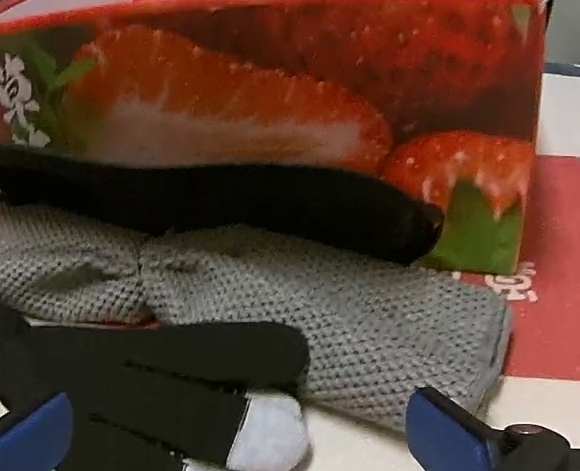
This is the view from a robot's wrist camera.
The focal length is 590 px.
Q1. Estimate the camera's range to the spot at 334,309. Answer in inches. A rough figure will do. Don't use digits.
A1. nine inches

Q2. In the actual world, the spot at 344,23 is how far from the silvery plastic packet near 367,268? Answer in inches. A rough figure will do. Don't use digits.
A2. no silvery plastic packet in view

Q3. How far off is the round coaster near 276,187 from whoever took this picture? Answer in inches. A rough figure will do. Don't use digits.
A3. not visible

Q4. how far away is the red strawberry box near 268,112 from the camera in this shot
Answer in inches. A rough figure will do. Don't use digits.
A4. ten inches

